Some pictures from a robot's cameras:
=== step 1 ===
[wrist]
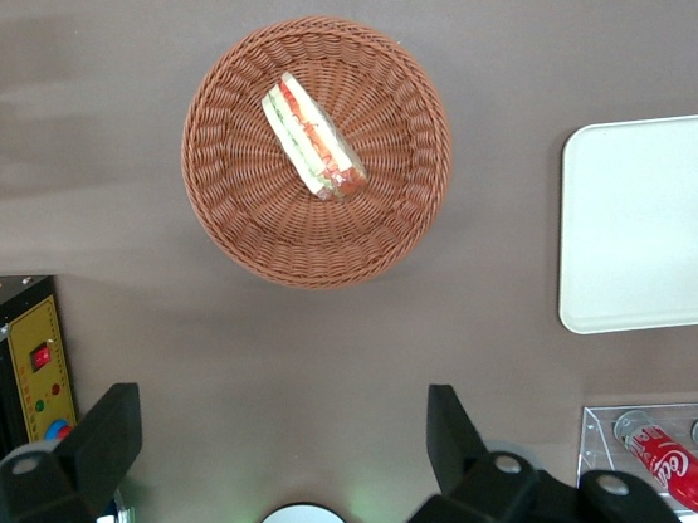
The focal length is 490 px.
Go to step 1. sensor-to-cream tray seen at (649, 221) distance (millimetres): 599
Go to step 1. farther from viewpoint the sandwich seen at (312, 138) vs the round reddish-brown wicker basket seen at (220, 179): round reddish-brown wicker basket
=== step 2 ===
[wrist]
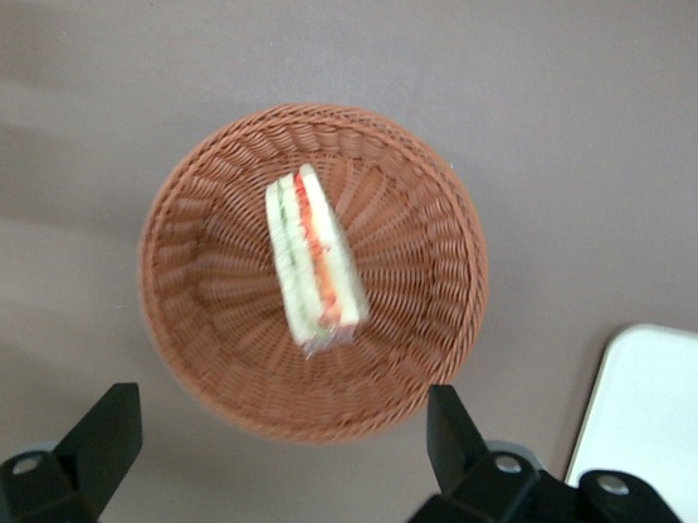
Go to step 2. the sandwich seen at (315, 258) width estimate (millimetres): 57
